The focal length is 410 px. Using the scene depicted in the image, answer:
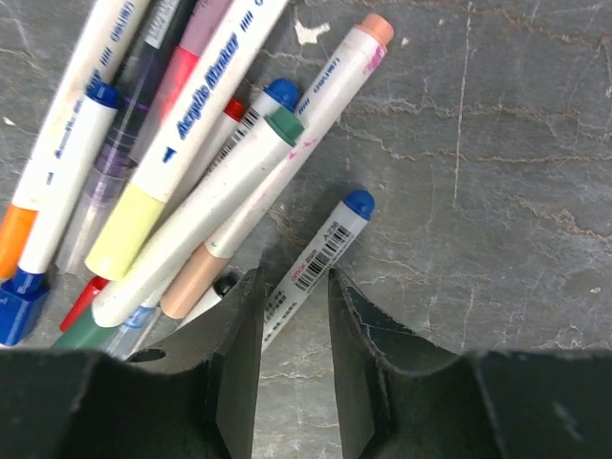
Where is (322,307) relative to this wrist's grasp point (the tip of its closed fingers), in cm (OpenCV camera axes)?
(1.0, 1.3, 1.1)

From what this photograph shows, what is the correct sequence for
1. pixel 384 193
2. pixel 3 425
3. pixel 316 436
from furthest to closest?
pixel 316 436, pixel 384 193, pixel 3 425

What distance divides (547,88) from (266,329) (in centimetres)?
13.0

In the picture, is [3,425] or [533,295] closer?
[3,425]

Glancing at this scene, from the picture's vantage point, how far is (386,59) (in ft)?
0.444

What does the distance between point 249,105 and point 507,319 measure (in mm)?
128

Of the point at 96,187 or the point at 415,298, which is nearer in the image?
the point at 96,187

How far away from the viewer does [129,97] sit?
0.424 ft

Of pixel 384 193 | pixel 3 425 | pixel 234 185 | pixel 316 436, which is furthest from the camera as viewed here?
pixel 316 436

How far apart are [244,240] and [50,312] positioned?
0.271 ft

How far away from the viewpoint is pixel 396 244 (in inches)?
6.05

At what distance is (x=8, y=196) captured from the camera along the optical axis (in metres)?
0.146

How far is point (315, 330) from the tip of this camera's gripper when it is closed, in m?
0.028

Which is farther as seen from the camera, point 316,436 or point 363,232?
point 316,436

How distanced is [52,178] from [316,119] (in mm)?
89

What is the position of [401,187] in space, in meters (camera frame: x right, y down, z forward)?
(0.034, -0.015, 0.148)

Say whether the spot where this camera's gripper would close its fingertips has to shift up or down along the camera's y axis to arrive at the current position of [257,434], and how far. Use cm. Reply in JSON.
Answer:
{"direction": "down", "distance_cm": 7.2}

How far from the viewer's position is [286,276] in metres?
0.155

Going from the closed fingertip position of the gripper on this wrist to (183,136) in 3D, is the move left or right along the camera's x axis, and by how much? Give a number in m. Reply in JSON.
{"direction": "left", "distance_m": 0.033}

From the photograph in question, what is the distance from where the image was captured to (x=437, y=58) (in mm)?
135

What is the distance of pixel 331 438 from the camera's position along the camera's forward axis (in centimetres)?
17.9

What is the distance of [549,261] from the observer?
157mm

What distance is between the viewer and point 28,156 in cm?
14.2

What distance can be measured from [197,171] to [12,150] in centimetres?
6.8

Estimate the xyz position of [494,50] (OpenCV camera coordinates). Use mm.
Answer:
(62, -58, 135)

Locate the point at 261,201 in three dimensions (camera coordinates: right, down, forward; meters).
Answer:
(-0.015, -0.009, 0.137)

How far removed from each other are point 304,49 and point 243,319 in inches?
3.52
